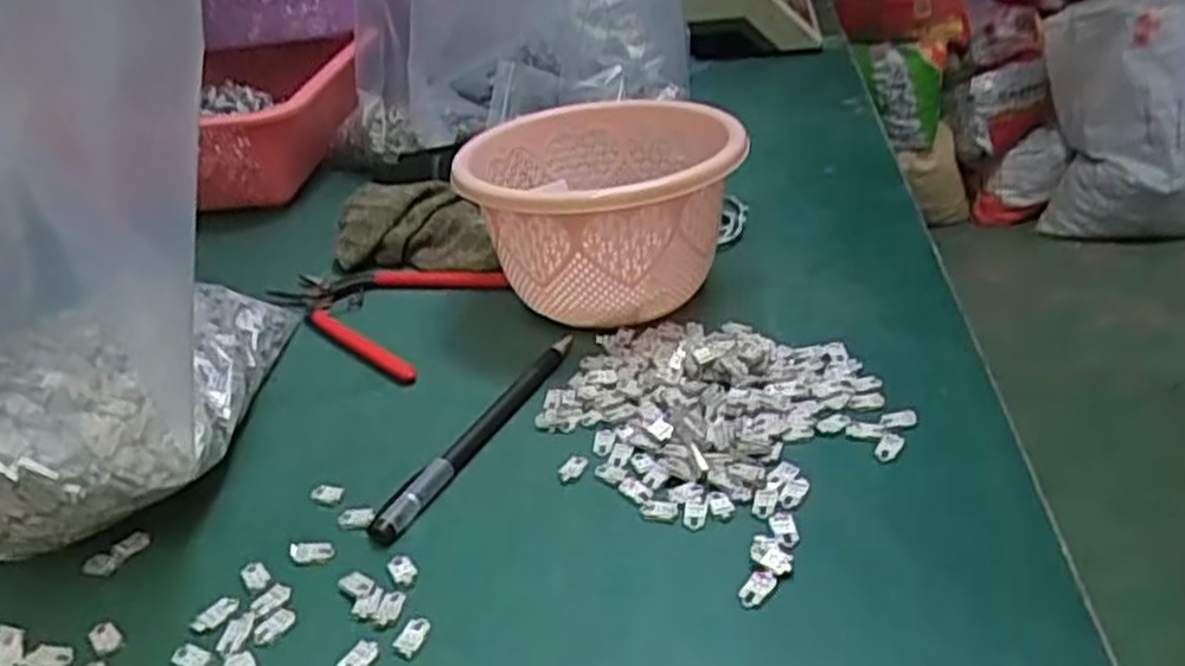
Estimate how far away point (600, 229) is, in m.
0.44
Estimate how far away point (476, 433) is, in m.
0.39
